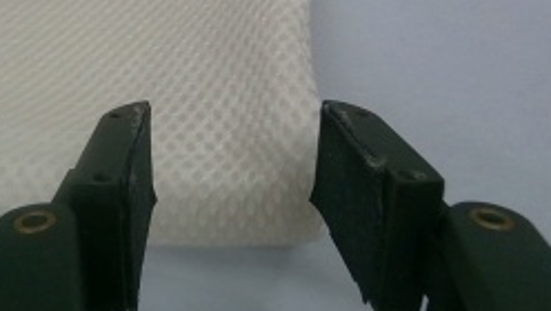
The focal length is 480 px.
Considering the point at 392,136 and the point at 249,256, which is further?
the point at 249,256

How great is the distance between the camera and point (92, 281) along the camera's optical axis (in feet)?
0.232

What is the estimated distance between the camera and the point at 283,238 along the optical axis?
115mm

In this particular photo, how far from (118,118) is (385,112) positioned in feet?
0.326

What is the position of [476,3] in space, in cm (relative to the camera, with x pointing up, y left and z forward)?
(5.5, -7.1, 18.1)

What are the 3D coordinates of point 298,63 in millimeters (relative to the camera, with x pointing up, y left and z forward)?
(23, -5, 120)

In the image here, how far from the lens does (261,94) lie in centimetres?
11.9

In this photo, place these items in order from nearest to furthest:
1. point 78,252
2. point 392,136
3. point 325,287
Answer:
point 78,252 → point 392,136 → point 325,287

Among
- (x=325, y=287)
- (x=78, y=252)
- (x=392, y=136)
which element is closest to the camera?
(x=78, y=252)

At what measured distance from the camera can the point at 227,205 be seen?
0.354 ft

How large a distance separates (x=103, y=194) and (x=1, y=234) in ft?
0.048

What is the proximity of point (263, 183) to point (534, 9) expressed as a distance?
13.2cm

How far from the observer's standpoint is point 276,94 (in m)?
0.114

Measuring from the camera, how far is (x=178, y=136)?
12.3 cm

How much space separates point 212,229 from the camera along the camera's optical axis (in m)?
0.112

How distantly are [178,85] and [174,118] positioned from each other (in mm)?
15

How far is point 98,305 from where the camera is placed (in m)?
0.071

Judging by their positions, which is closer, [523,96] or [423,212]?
[423,212]

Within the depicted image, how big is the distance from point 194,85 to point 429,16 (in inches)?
3.65

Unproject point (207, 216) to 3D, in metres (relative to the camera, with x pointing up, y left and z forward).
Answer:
(-0.014, 0.016, 0.110)

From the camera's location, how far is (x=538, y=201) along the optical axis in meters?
0.154

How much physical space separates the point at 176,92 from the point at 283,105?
4.1 centimetres

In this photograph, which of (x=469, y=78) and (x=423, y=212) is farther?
(x=469, y=78)
